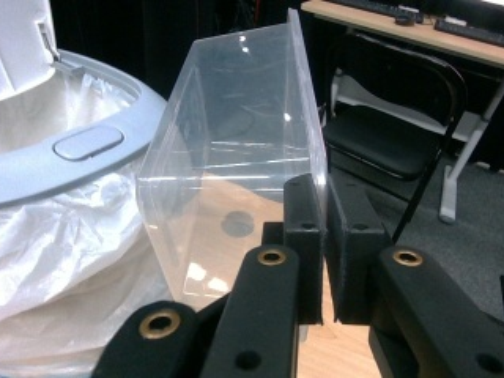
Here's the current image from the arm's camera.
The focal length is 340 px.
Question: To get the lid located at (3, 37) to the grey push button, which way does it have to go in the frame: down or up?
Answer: Down

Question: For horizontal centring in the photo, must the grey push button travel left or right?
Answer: Right

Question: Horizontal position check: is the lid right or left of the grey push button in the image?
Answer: Left

